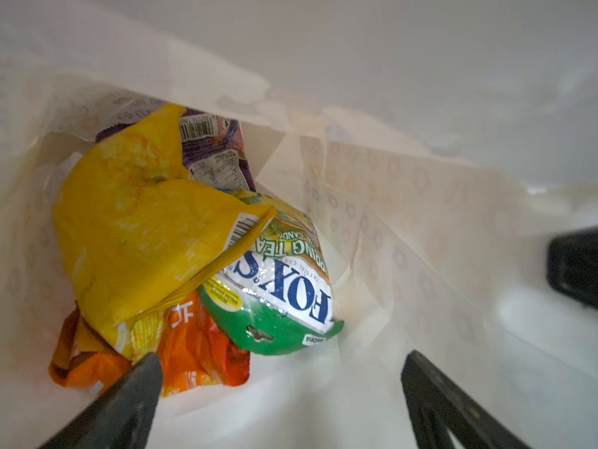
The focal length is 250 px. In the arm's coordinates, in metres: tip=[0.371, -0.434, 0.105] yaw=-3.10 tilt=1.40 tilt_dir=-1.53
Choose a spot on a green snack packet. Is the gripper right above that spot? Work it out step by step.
Green snack packet: at (265, 300)
Going straight down, the gripper lands at: (284, 440)
Offset right in the picture ≈ -0.009 m
Offset up in the picture ≈ 0.048 m
Picture right, in the arm's axes = (cos(yaw), sin(yaw)) = (cos(-3.10), sin(-3.10)) = (-0.999, -0.042)
Picture up, in the arm's axes = (-sin(yaw), cos(yaw)) = (0.042, -0.999)
Move = offset right * picture right + offset up * picture up = -0.009 * (-0.999, -0.042) + 0.048 * (0.042, -0.999) = (0.011, -0.048) m
New position = tip + move = (0.371, -0.434) + (0.011, -0.048) = (0.382, -0.482) m
Length of the move = sqrt(0.011^2 + (-0.048)^2) = 0.049 m
Lined up (within 0.02 m)? 0.049 >= 0.02, so no
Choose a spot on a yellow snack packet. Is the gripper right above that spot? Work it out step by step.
Yellow snack packet: at (151, 231)
Going straight down, the gripper lands at: (284, 440)
Offset right in the picture ≈ -0.067 m
Offset up in the picture ≈ 0.057 m
Picture right, in the arm's axes = (cos(yaw), sin(yaw)) = (cos(-3.10), sin(-3.10)) = (-0.999, -0.042)
Picture up, in the arm's axes = (-sin(yaw), cos(yaw)) = (0.042, -0.999)
Move = offset right * picture right + offset up * picture up = -0.067 * (-0.999, -0.042) + 0.057 * (0.042, -0.999) = (0.069, -0.054) m
New position = tip + move = (0.371, -0.434) + (0.069, -0.054) = (0.440, -0.488) m
Length of the move = sqrt(0.069^2 + (-0.054)^2) = 0.088 m
Lined up (within 0.02 m)? 0.088 >= 0.02, so no
